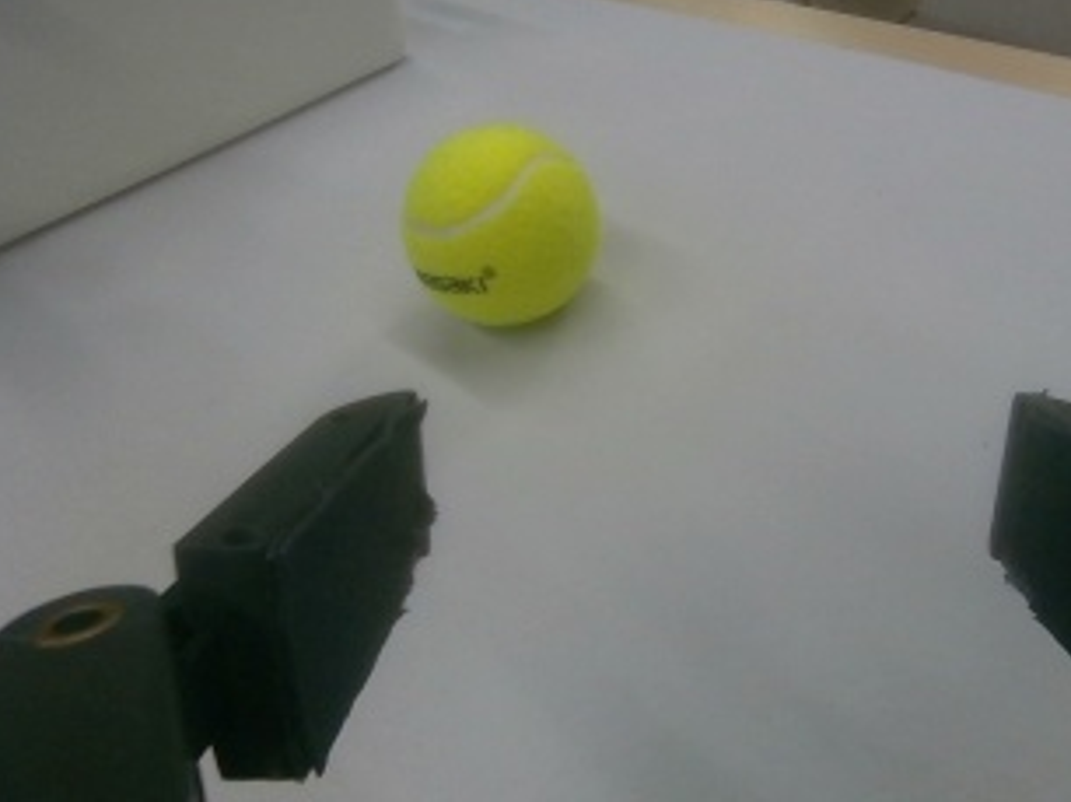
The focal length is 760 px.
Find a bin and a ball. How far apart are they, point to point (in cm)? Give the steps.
Bin: pixel (113, 82), depth ≈ 33.7 cm
Ball: pixel (502, 225), depth ≈ 23.0 cm
Gap across the image ≈ 21.2 cm
Depth gap = 33.7 - 23.0 = 10.7 cm
Straight-line distance = √(gap across the image² + depth gap²) = √(21.2² + 10.7²) = 23.7 cm
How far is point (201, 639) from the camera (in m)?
0.063
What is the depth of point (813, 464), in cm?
22.2
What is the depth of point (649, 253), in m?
0.301
